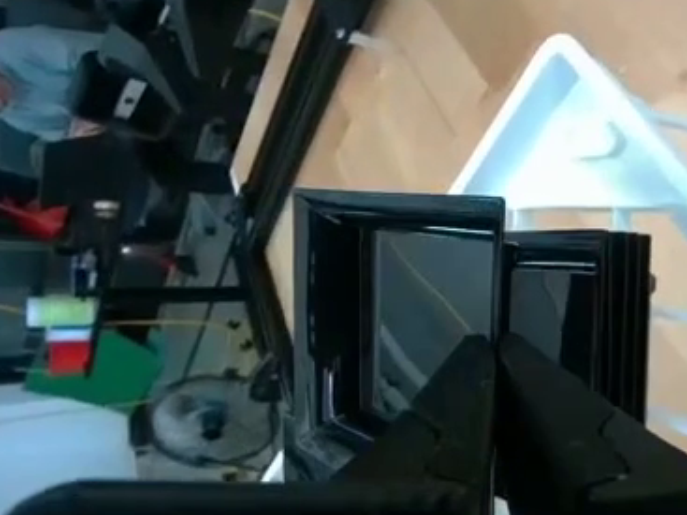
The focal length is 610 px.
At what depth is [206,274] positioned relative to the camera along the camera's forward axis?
3.899 m

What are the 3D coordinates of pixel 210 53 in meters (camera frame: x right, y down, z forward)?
(-0.069, -0.108, 0.335)

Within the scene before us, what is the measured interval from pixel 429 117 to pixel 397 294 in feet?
1.184

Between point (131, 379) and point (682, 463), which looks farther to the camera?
point (131, 379)

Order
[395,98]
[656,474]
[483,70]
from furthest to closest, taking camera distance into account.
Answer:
[395,98], [483,70], [656,474]

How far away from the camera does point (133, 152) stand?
237.5 centimetres

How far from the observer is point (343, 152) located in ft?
1.954

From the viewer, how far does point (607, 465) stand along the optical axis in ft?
0.191

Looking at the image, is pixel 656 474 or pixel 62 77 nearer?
pixel 656 474

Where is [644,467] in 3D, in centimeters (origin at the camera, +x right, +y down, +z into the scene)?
(3.0, 2.1, 5.7)

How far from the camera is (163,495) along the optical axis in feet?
0.122

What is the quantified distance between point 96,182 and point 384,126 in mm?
2073

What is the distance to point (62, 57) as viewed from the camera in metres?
2.310

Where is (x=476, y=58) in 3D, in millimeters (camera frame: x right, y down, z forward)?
(95, -141, 420)

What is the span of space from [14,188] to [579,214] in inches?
157.33

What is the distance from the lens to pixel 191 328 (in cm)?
400.3

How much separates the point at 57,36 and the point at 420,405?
8.567 feet

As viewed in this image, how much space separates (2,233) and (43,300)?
5.180 ft

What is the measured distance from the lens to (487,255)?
4.46 inches

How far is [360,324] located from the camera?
140 mm

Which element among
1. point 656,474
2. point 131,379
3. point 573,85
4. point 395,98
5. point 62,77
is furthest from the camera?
point 131,379

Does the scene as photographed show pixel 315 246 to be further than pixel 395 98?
No

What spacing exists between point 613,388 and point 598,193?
5.6 centimetres
